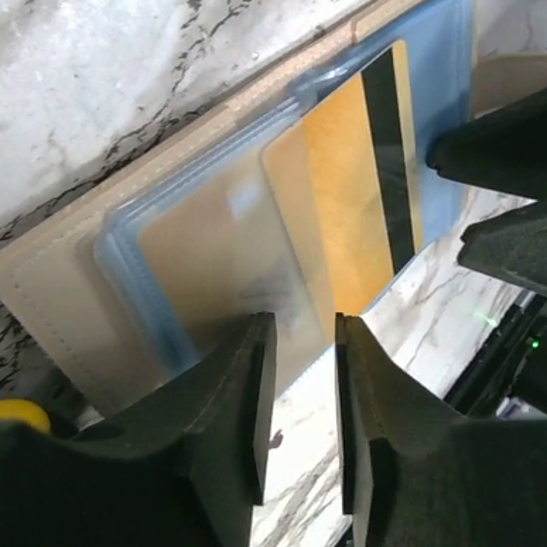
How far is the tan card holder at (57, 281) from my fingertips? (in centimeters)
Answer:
6.5
